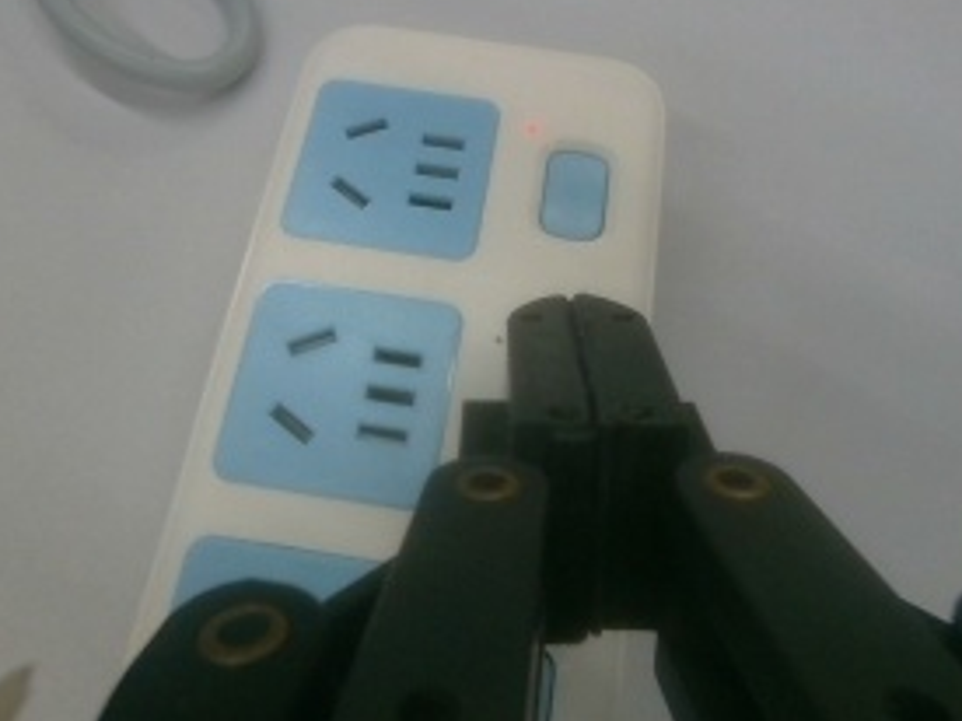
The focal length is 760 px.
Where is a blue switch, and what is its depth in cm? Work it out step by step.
Pixel: (568, 194)
Edge pixels: (543, 196), (606, 196)
Size in the image = 606 - 543 = 63 px
Actual size ≈ 1.1 cm
Depth = focal length · actual size / size in the image = 760 · 1.1 / 63 = 13.3 cm
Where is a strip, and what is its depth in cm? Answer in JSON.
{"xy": [439, 323], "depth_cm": 12.6}
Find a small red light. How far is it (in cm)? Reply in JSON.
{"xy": [536, 131], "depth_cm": 14.2}
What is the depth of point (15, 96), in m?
0.17
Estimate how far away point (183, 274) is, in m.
0.16
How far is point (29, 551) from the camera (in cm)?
13.8
